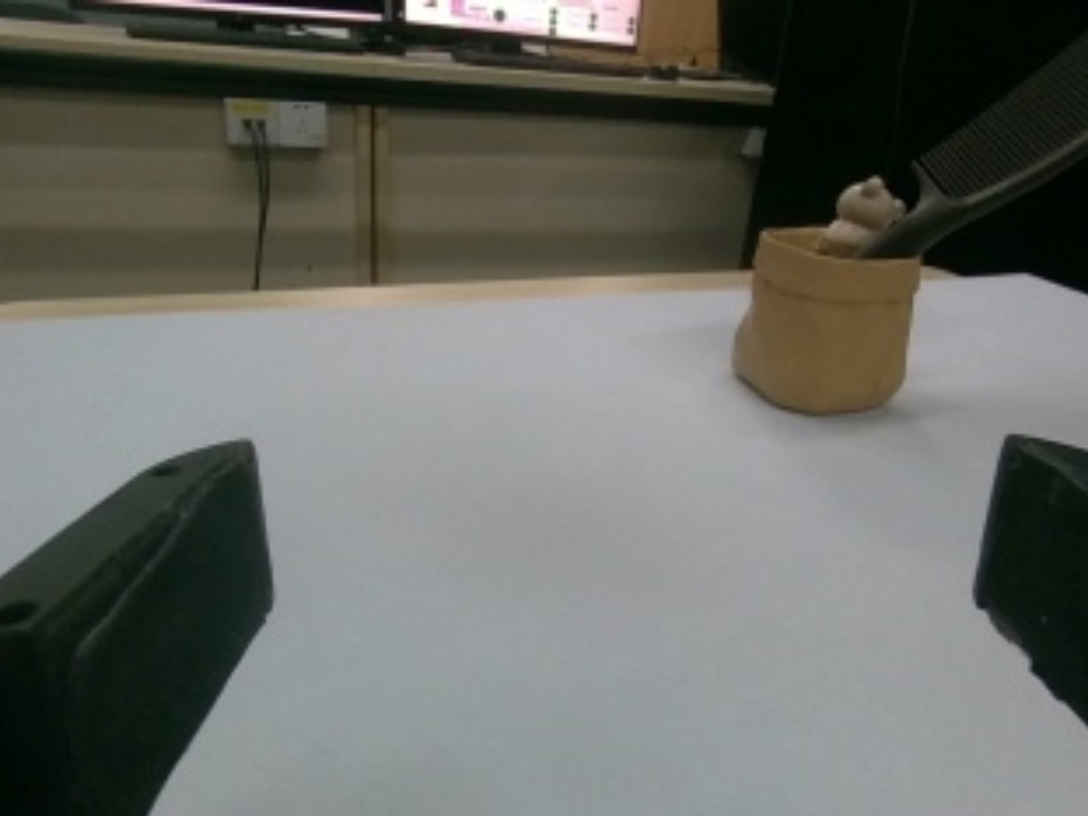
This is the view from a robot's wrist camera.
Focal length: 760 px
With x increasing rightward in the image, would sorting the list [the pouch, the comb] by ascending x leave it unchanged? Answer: yes
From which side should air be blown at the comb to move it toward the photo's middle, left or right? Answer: right
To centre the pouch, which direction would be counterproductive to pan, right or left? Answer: left
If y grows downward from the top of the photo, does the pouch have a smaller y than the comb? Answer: no
